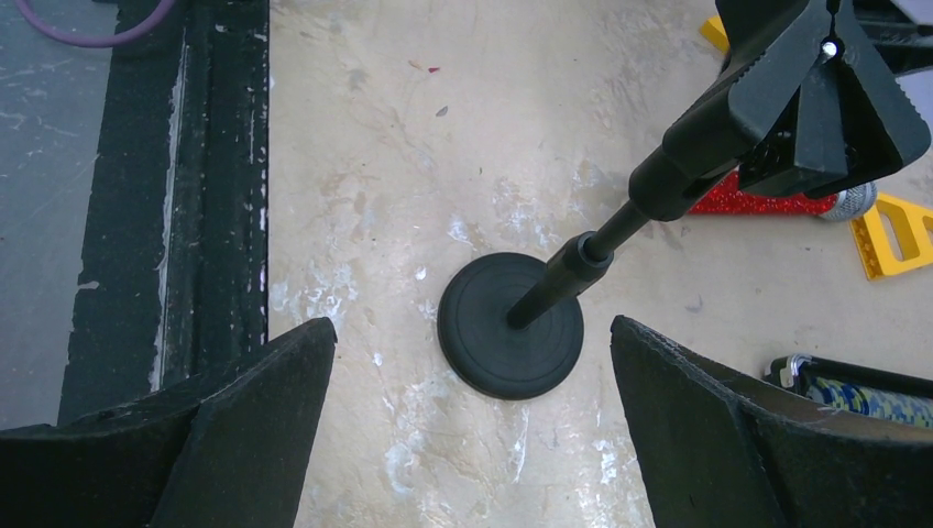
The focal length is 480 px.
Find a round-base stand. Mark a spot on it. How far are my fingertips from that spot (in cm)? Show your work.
Where the fingertips would meet: at (469, 355), depth ≈ 14.8 cm
Round-base stand: at (513, 363), depth ≈ 33.3 cm
Forward = object depth - fingertip depth = 33.3 - 14.8 = 18.5 cm
Right of the fingertips ≈ 2.8 cm
Down from the fingertips ≈ 3.9 cm
Total distance = √(forward² + right² + down²) = √(18.5² + 2.8² + 3.9²) = 19.1 cm
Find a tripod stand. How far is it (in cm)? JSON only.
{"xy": [804, 116], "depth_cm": 10.6}
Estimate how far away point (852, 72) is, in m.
0.106
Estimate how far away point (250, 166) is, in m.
0.357
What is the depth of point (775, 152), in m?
0.110
